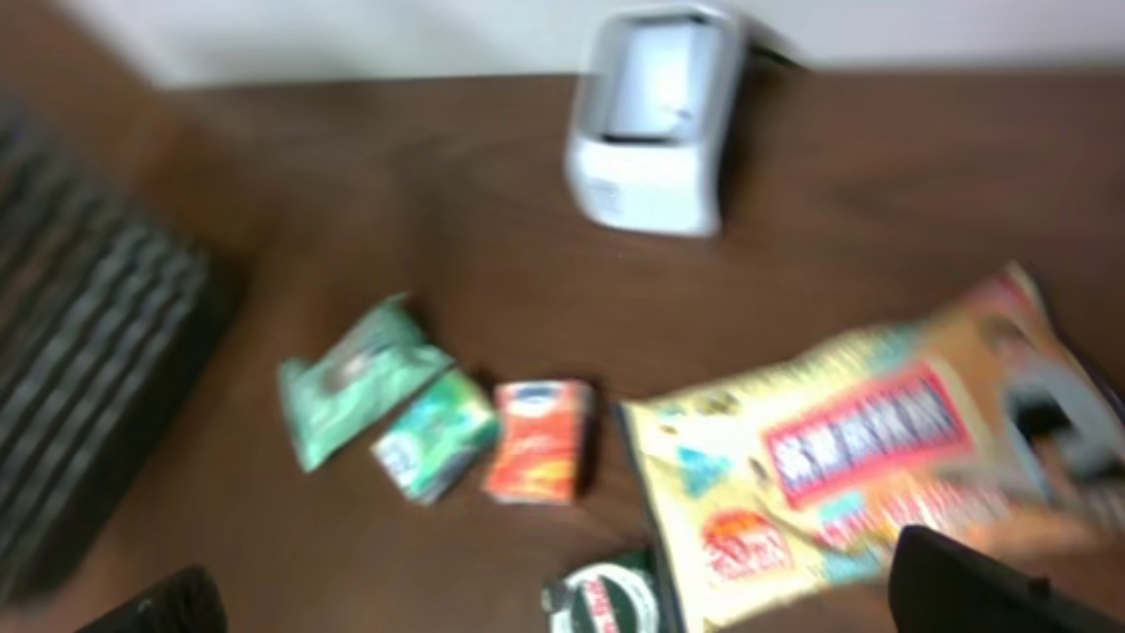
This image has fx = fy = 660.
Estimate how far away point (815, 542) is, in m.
0.294
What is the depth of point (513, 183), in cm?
52.8
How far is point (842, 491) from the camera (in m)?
0.295
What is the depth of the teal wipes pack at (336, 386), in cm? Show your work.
Actual size ≈ 11.9 cm
Opposite edges: (288, 424), (414, 327)
Size in the image = √((414 − 288)² + (424 − 327)²) = 159 px
Distance from the camera = focal length × actual size / size in the image = 660 × 11.9 / 159 = 49.4 cm
